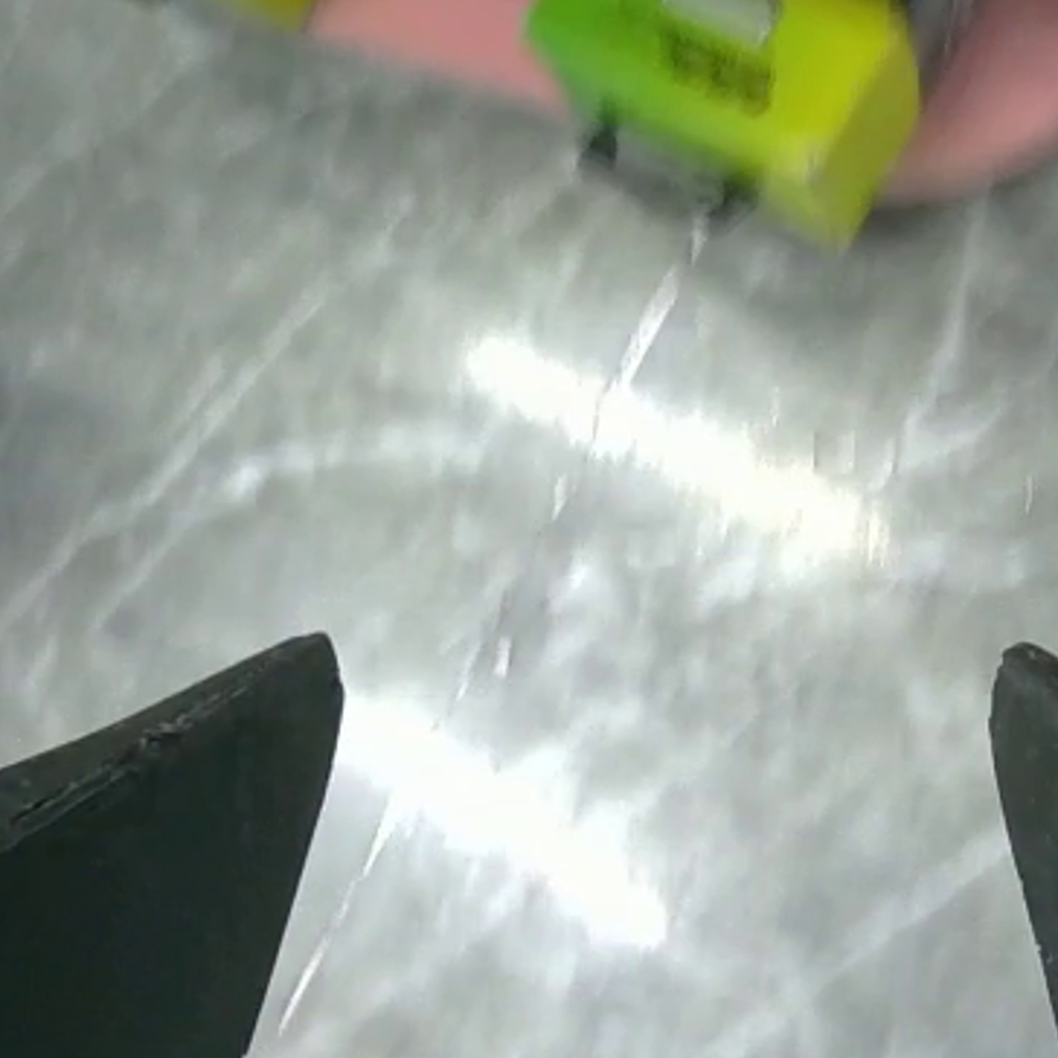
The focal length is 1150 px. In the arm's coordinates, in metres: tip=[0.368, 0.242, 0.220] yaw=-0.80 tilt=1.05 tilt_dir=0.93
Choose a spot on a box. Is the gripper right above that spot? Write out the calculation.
Box: at (754, 7)
Spot straight below the gripper: (870, 688)
Gap right in the picture ≈ -0.013 m
Gap up in the picture ≈ 0.174 m
Picture right, in the arm's axes = (cos(yaw), sin(yaw)) = (cos(-0.80), sin(-0.80)) = (0.697, -0.717)
Picture up, in the arm's axes = (-sin(yaw), cos(yaw)) = (0.717, 0.697)
Move = gap right * picture right + gap up * picture up = -0.013 * (0.697, -0.717) + 0.174 * (0.717, 0.697) = (0.116, 0.131) m
Goal = tip + move = (0.368, 0.242) + (0.116, 0.131) = (0.484, 0.373) m
Distance to move = sqrt(0.116^2 + 0.131^2) = 0.175 m
Lined up (within 0.02 m)? 0.175 >= 0.02, so no
